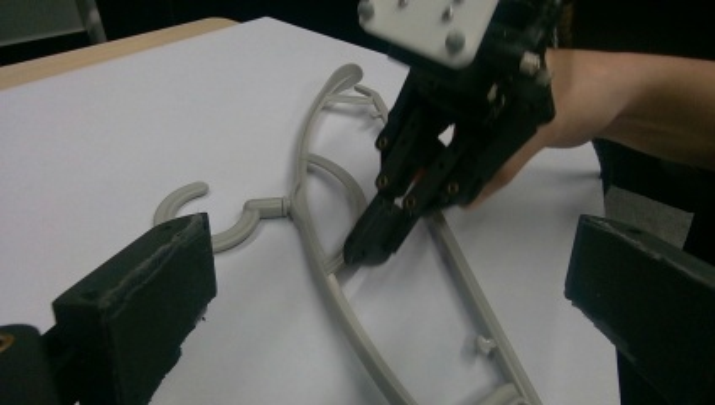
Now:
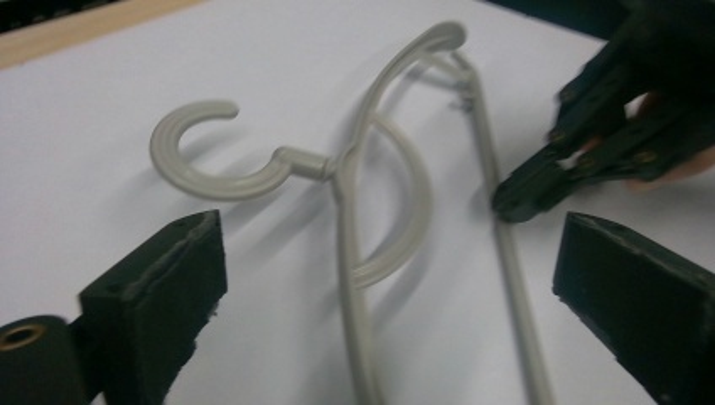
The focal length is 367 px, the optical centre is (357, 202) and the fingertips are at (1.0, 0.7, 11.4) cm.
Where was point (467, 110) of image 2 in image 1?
[376, 127]
